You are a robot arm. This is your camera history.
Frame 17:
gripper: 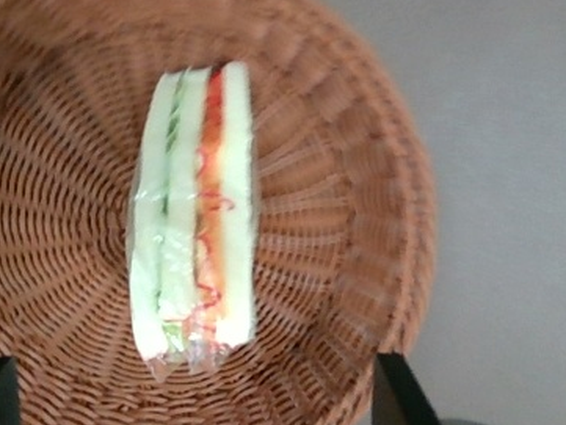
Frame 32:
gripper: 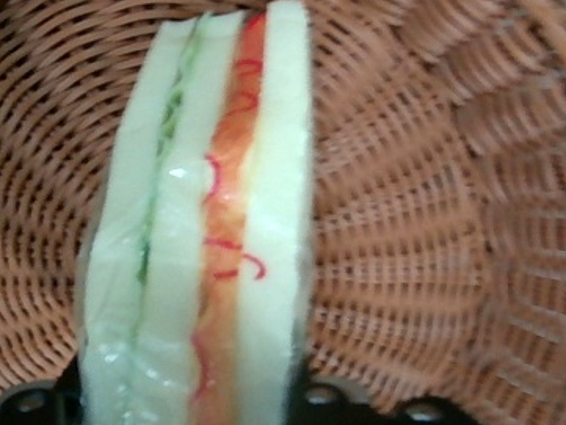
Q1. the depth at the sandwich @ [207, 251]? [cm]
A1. 13.3

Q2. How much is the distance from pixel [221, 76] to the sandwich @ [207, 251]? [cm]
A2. 4.6

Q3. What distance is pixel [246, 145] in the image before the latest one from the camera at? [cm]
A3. 28.7

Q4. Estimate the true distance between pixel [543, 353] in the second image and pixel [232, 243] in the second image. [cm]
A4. 12.6

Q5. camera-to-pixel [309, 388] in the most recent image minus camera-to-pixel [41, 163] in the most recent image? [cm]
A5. -9.2

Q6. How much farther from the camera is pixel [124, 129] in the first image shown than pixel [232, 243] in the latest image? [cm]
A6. 20.3

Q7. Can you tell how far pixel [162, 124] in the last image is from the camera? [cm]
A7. 14.6

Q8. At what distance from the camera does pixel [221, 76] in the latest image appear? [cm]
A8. 15.1

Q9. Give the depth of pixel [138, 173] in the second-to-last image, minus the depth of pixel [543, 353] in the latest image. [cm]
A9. 7.9

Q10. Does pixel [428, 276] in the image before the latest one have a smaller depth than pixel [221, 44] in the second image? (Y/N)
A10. N.

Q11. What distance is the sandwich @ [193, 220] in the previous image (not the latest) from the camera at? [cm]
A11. 26.6

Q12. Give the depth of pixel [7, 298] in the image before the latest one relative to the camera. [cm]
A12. 36.0

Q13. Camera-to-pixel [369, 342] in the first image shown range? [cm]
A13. 33.2

